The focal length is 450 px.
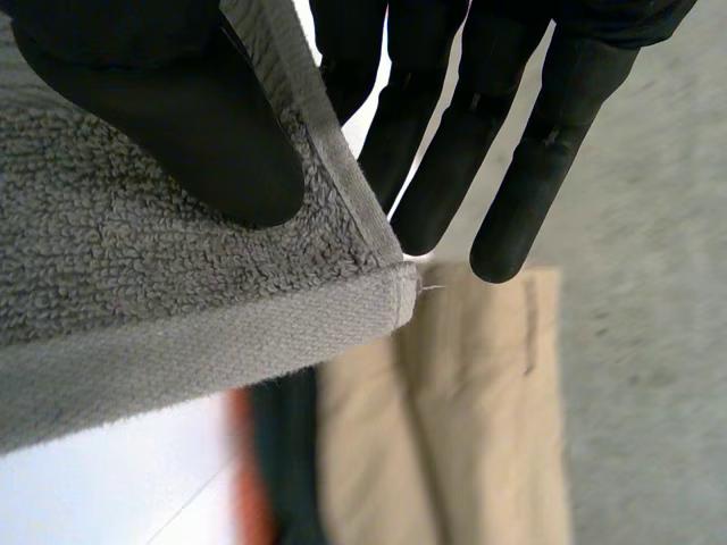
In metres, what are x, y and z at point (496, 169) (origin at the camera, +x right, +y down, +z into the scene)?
(0.171, -0.123, 0.556)

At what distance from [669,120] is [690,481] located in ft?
1.499

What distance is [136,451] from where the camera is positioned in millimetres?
189

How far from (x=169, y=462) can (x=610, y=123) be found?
20.86 inches

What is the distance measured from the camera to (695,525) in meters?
0.588

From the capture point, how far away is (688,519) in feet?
1.934

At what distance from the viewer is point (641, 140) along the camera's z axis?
487mm

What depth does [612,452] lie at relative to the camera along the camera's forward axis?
60.4cm

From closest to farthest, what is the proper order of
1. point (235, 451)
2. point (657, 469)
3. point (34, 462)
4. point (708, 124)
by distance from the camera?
point (34, 462), point (235, 451), point (708, 124), point (657, 469)

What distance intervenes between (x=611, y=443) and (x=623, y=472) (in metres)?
0.047

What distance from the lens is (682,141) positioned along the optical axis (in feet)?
1.550

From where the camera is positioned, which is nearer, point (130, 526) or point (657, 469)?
point (130, 526)

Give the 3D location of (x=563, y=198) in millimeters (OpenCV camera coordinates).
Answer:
(246, -85, 536)

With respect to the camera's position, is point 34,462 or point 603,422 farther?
point 603,422

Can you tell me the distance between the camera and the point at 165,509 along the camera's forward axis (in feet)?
0.657

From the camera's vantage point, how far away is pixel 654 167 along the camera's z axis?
489mm

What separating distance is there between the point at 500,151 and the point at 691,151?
0.646 feet

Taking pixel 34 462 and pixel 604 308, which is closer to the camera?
pixel 34 462

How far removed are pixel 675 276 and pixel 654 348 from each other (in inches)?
3.69

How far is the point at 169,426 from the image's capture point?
0.671 feet

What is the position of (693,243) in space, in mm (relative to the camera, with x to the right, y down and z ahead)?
(374, -28, 496)

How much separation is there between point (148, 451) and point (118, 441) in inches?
0.65

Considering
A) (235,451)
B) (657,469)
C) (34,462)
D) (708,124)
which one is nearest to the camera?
(34,462)
